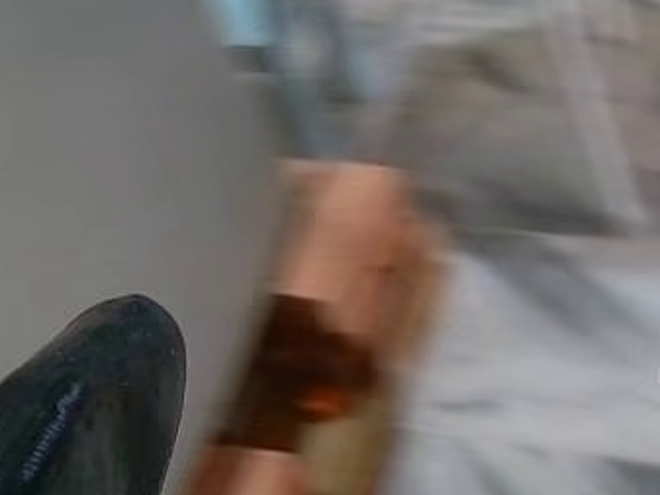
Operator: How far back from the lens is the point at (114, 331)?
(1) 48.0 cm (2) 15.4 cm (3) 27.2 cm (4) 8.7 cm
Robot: (4) 8.7 cm
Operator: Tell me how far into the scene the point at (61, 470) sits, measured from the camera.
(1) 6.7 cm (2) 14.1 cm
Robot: (1) 6.7 cm
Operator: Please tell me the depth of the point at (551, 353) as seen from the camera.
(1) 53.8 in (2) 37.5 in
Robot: (2) 37.5 in
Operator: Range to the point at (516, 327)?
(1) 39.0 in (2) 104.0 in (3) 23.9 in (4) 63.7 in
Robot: (1) 39.0 in
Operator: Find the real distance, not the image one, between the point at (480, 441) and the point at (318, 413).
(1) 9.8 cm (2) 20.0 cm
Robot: (2) 20.0 cm
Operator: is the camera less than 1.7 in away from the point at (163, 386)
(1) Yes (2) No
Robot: (2) No
